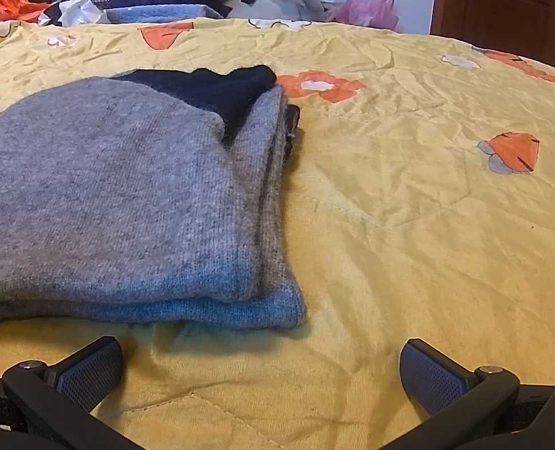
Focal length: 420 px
Prompt: Check if pixel column 336, row 154 is closer to camera than pixel column 475, row 98.
1. No
2. Yes
Response: 2

Prompt: Looking at this photo, is pixel column 34, row 69 or pixel column 80, row 327 farther from where the picture was taken?
1. pixel column 80, row 327
2. pixel column 34, row 69
Response: 2

Prompt: What's the z-distance of pixel column 73, row 220 from the camera?
1. 4.3 inches
2. 10.3 inches
3. 6.7 inches
Response: 3

Prompt: Tell me the distance from the camera to pixel column 300, row 410.
1. 8.8 inches
2. 4.9 inches
Response: 2

Prompt: How much distance separates the camera from pixel column 90, row 237?
1. 4.4 inches
2. 3.1 inches
3. 6.3 inches
4. 2.1 inches
Response: 3

Prompt: How far would I have to move to get from pixel column 300, row 410 to pixel column 80, row 327 in a straight line?
1. 3.4 inches
2. 5.0 inches
Response: 1

